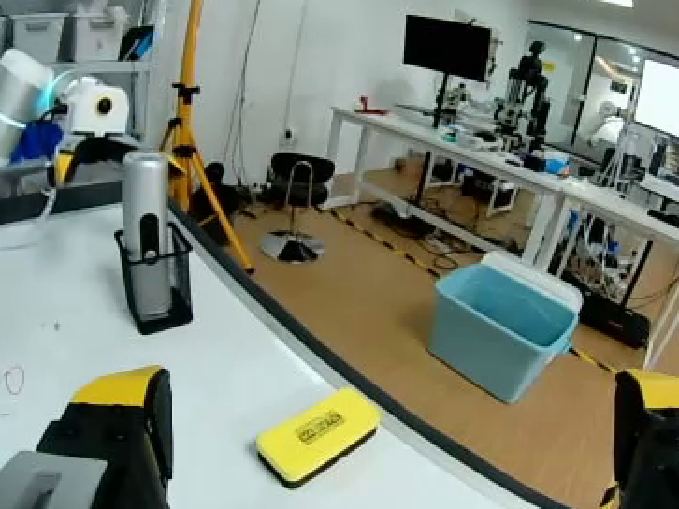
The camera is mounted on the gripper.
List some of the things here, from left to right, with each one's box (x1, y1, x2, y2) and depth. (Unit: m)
1. white storage bin: [71, 13, 125, 62]; 1.319 m
2. black mesh pen holder: [114, 223, 193, 335]; 0.378 m
3. yellow whiteboard eraser: [256, 387, 380, 488]; 0.262 m
4. black monitor: [402, 15, 490, 82]; 2.335 m
5. blue plastic bin: [430, 264, 578, 402]; 1.310 m

